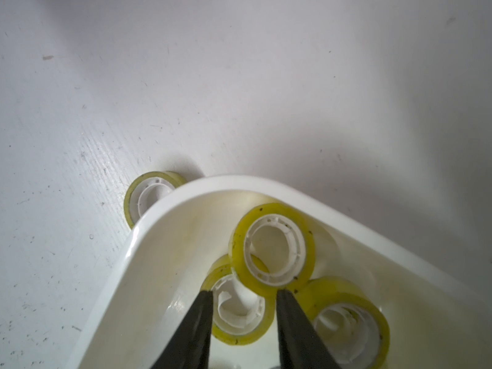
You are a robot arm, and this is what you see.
Consider the roll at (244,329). Is the tape to its right or its left in the image?
A) left
B) right
=> A
To put the roll at the tape, which way in the frame must it move? Pick up or down.
A) down
B) up
=> B
